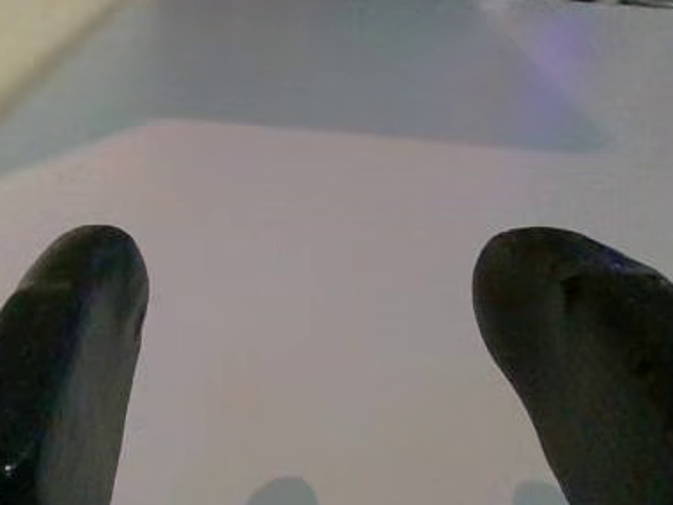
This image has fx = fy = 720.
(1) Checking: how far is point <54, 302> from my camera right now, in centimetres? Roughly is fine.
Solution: 7 cm.
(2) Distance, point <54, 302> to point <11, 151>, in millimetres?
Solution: 273 mm.
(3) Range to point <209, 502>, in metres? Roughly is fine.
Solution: 0.17 m.
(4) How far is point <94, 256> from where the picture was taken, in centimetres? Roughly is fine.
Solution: 8 cm.
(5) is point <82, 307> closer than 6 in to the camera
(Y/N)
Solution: Y.
